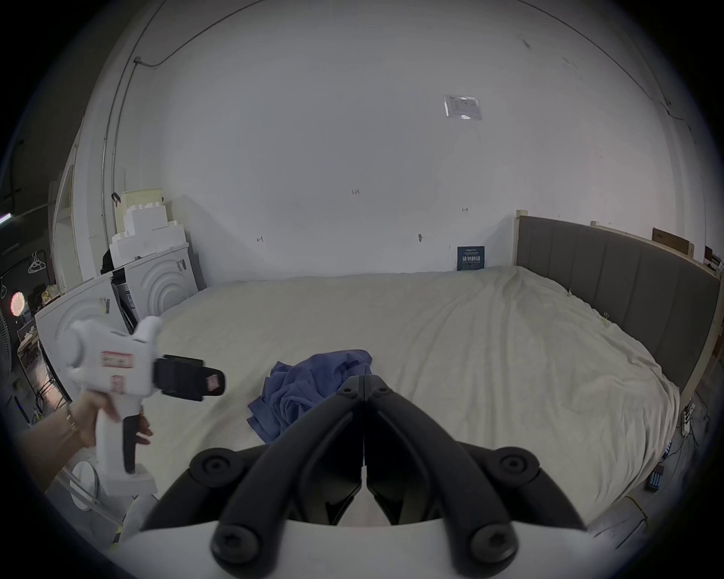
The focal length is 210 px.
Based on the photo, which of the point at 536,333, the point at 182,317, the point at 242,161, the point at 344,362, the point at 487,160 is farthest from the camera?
the point at 242,161

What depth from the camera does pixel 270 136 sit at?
40.01 inches

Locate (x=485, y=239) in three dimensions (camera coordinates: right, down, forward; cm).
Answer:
(73.0, -29.8, 111.1)

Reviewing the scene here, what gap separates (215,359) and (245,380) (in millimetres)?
165

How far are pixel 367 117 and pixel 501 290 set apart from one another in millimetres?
1114

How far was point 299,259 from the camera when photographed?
4.174 ft

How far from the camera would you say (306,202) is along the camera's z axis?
115.2 centimetres

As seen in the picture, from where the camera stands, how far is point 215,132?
3.274ft

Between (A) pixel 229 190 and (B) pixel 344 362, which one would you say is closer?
(B) pixel 344 362

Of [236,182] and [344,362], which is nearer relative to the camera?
[344,362]

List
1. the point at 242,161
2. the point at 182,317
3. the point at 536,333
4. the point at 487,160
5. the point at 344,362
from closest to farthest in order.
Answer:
the point at 344,362
the point at 536,333
the point at 182,317
the point at 487,160
the point at 242,161

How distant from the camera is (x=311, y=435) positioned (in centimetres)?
6.2

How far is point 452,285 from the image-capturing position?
0.875 meters

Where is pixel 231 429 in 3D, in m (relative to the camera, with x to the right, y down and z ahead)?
(-0.253, 0.269, 0.306)

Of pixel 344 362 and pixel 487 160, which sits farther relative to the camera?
pixel 487 160

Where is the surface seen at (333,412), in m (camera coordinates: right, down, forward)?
(-0.012, 0.049, 0.076)

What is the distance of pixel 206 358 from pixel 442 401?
0.643 m

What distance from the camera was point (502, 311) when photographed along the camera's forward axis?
59.3 cm

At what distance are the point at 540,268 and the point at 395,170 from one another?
2.962ft

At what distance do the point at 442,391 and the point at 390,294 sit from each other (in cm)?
52.3

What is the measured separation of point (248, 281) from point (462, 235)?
141.6 centimetres

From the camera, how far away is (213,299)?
3.242 feet

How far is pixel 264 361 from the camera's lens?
505 mm
